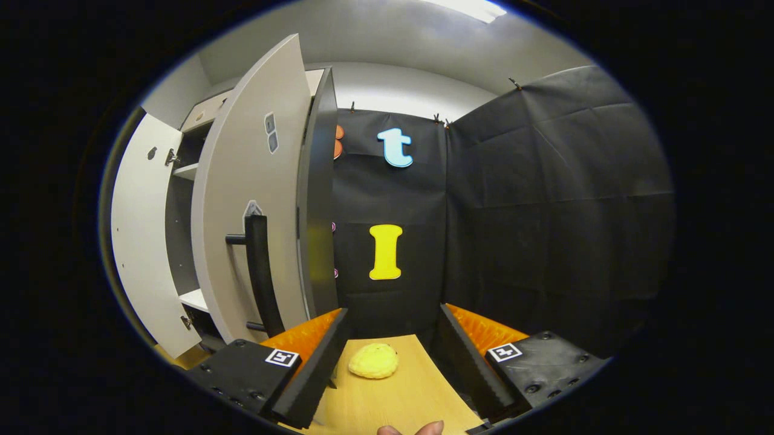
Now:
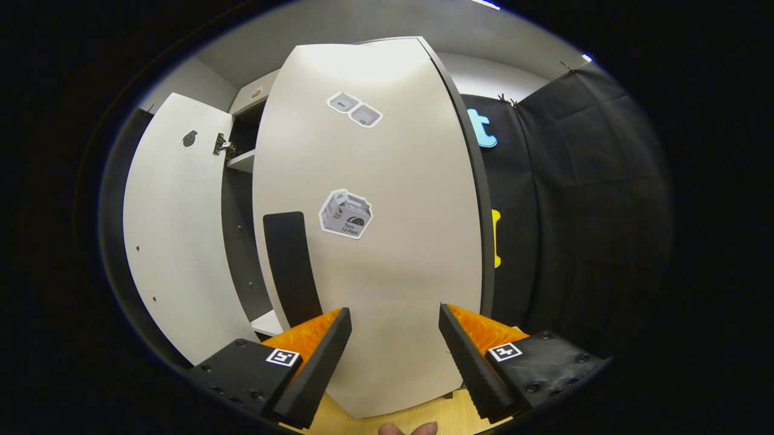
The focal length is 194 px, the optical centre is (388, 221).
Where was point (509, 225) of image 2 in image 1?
[413, 240]
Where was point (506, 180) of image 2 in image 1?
[414, 198]
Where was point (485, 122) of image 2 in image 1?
[406, 142]
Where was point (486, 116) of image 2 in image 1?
[409, 136]
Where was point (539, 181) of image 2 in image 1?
[451, 200]
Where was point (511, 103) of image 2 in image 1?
[445, 123]
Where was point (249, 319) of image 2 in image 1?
[178, 293]
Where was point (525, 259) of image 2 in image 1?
[429, 273]
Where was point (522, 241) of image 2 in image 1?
[425, 255]
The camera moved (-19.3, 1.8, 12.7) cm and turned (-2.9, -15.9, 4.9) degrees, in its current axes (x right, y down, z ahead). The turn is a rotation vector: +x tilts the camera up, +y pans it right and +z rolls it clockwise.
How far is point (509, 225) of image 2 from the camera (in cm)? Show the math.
Match in image 1: (413, 240)
Lens distortion: too large to triangulate
Depth: about 83.8 cm
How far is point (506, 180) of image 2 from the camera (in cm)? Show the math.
Match in image 1: (414, 198)
Lens distortion: too large to triangulate
Depth: about 84.5 cm
